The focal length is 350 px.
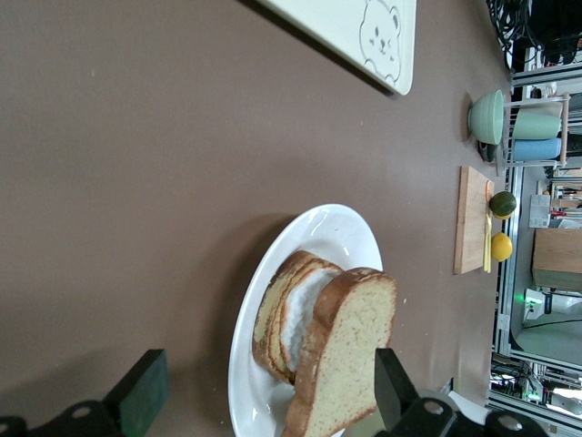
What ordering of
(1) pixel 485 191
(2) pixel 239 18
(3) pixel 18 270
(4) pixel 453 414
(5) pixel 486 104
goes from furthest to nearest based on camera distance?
(1) pixel 485 191 > (5) pixel 486 104 > (2) pixel 239 18 > (3) pixel 18 270 > (4) pixel 453 414

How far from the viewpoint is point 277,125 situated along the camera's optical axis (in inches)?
11.25

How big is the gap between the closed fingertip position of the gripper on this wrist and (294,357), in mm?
108

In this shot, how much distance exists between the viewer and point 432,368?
685mm

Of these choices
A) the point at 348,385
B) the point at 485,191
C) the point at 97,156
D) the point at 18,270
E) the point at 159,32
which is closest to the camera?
the point at 18,270

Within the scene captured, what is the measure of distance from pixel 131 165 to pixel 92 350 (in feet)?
0.328

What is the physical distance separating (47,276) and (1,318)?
0.076 ft

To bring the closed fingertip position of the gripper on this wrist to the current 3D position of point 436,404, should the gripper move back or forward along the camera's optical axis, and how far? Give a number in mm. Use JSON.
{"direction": "back", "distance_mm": 61}

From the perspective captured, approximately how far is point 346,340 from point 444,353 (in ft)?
1.967

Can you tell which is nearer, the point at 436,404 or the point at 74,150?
the point at 436,404

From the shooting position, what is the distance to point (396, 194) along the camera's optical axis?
0.490 m

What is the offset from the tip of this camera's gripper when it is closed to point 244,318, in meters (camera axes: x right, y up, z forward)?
(-0.022, 0.001, 0.061)

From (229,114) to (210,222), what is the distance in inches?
3.02

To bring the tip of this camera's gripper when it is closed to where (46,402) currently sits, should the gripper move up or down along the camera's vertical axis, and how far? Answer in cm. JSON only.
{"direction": "down", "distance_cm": 2.4}

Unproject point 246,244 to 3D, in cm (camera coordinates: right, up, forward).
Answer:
(-3.6, -1.7, 26.7)

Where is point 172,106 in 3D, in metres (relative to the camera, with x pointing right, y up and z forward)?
(-0.073, 0.070, 0.210)

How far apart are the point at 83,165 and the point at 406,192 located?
1.450 feet

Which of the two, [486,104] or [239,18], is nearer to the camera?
[239,18]

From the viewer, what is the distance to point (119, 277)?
0.627ft

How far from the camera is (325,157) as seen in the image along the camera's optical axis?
343 mm

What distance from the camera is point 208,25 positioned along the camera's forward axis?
0.745ft

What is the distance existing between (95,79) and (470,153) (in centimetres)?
84.6

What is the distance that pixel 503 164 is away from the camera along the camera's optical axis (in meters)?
1.109

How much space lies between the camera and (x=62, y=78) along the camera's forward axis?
0.164 meters

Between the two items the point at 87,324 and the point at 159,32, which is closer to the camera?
the point at 87,324

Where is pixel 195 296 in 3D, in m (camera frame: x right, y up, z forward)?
(-0.065, -0.049, 0.232)

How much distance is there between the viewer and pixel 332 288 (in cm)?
25.5
